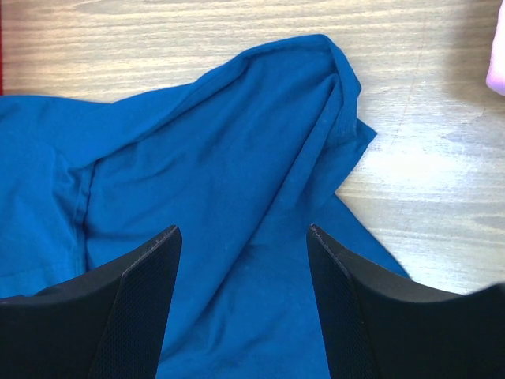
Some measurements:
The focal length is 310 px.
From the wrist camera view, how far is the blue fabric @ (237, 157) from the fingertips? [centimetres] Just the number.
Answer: 11.9
